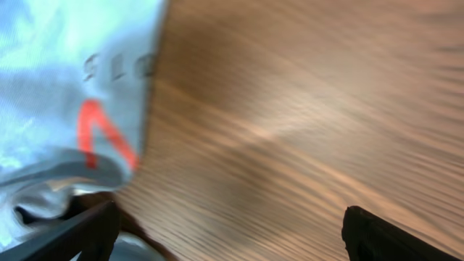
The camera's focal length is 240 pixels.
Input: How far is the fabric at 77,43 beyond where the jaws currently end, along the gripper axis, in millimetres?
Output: 72
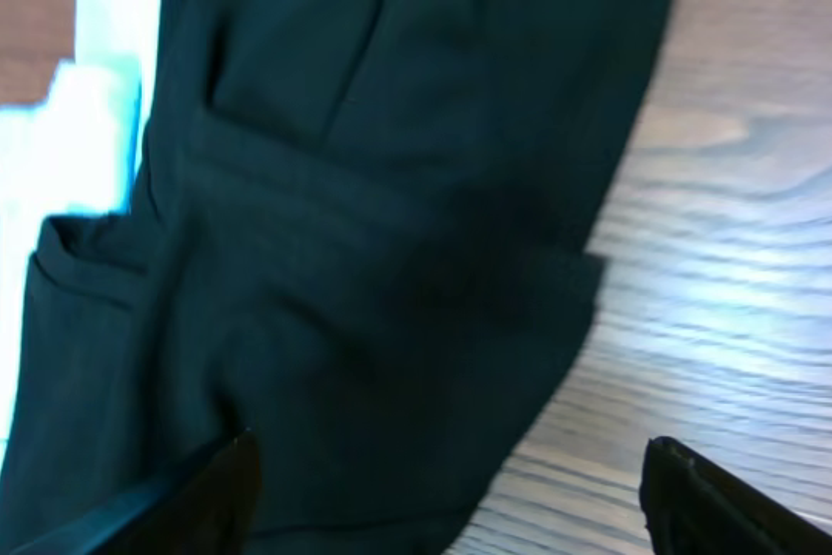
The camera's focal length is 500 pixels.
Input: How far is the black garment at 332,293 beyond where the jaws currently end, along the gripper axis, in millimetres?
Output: 77
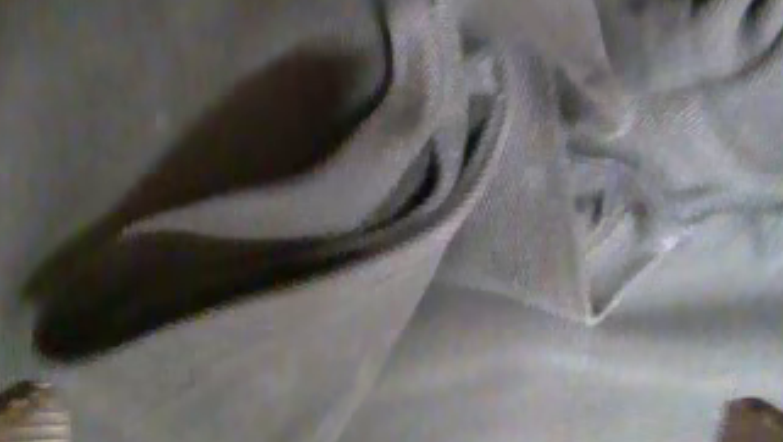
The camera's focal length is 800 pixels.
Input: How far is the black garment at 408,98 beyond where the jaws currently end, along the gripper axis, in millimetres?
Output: 69
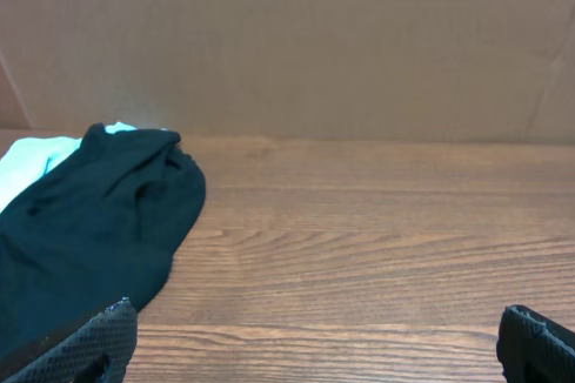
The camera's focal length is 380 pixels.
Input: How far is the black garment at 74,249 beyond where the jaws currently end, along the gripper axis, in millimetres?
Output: 196
